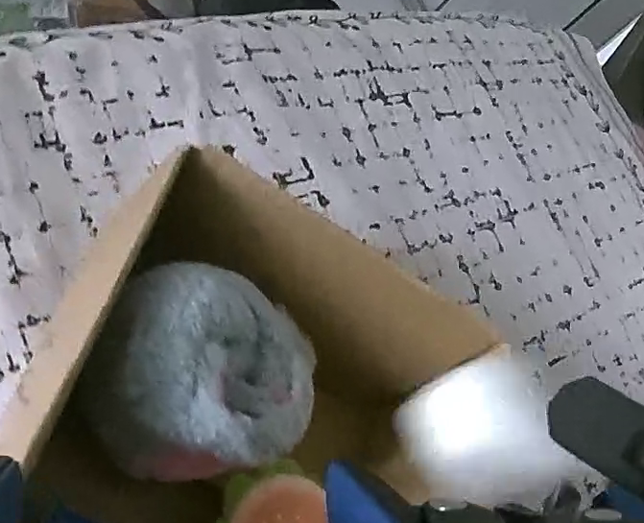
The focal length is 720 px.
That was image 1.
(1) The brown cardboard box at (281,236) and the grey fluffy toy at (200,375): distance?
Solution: Around 7.2 centimetres.
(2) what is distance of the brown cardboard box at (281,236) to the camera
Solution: 26.8 centimetres, roughly.
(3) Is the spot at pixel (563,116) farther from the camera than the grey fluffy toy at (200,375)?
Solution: Yes.
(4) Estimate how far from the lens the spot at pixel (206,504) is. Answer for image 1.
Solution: Somewhere near 27.4 centimetres.
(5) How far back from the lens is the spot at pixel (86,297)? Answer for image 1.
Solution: Depth: 21.9 centimetres.
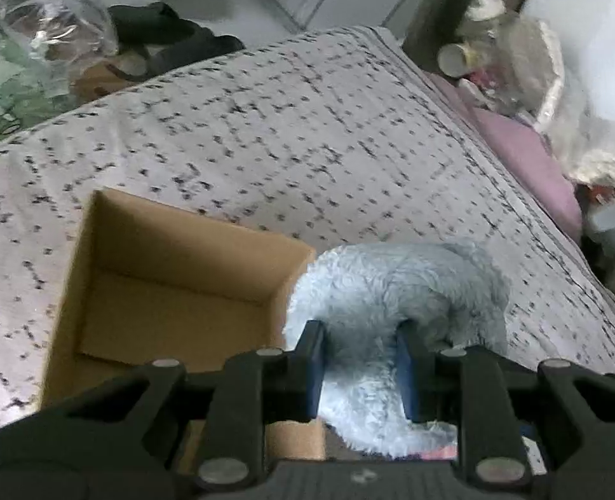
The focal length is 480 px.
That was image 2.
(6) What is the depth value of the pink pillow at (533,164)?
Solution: The depth is 68.1 centimetres.
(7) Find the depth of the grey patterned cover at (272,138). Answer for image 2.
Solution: Depth: 47.0 centimetres.
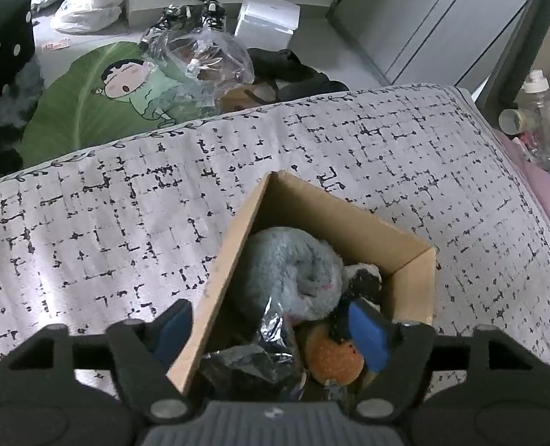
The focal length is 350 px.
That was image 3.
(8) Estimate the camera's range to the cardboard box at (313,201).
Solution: I'd say 27.3 centimetres.
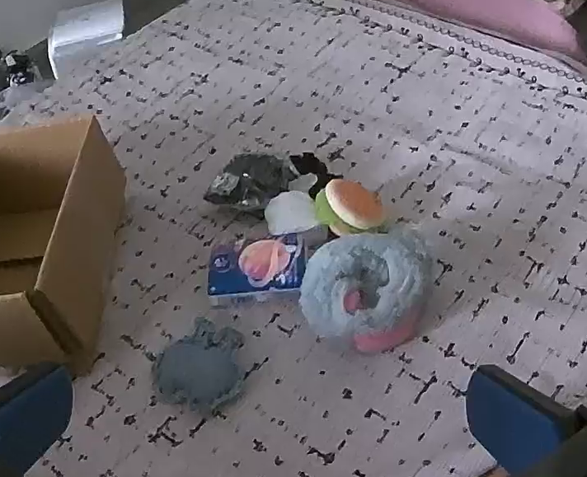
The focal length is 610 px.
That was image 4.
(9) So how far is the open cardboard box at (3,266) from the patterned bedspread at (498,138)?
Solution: I'd say 46.2 centimetres.
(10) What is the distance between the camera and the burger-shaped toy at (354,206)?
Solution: I'd estimate 46.0 centimetres.
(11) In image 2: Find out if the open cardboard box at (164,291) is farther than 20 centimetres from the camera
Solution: Yes.
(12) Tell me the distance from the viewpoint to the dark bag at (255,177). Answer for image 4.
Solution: About 48.4 centimetres.
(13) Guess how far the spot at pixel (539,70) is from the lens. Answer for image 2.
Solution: It's roughly 72.3 centimetres from the lens.
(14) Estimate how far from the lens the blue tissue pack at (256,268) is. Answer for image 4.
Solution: Maybe 43.3 centimetres.
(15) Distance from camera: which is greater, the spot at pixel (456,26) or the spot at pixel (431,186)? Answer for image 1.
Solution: The spot at pixel (456,26).
